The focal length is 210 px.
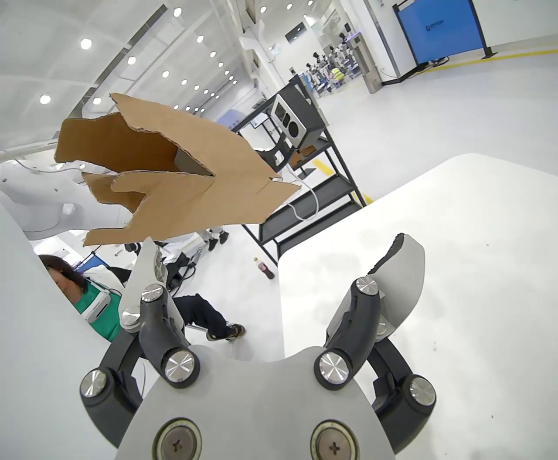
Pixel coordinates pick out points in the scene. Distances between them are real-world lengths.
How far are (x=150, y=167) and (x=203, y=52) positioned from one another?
6270 millimetres

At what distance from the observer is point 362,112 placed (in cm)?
370.3

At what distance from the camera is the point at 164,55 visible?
4134 mm

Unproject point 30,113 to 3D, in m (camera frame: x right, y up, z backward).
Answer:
(-3.821, 1.945, -3.241)

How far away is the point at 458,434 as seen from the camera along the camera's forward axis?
0.20 metres

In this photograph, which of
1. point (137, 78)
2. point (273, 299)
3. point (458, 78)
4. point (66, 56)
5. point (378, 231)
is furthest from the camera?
point (137, 78)

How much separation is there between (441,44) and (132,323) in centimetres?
470.4

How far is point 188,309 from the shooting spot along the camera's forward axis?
1.10 m

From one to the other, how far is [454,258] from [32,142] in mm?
5949

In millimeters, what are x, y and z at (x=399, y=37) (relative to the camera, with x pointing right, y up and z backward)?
(2370, 3276, -3163)

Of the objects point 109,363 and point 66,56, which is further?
point 66,56

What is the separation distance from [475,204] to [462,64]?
394.9cm

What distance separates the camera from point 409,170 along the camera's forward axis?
1.72 m

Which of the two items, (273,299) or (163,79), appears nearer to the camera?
(273,299)

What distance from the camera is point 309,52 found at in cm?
479.8

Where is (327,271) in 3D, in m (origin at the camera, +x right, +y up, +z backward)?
(0.158, -0.107, -0.512)

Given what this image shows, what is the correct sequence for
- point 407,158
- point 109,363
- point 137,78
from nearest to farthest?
1. point 109,363
2. point 407,158
3. point 137,78

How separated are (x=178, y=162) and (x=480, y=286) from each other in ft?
1.46

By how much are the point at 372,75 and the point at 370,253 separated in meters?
4.97

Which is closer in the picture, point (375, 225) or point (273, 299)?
point (375, 225)

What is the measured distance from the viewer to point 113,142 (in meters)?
0.16

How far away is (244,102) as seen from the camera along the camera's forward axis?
16.330 feet

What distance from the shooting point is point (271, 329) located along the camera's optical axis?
4.469 feet
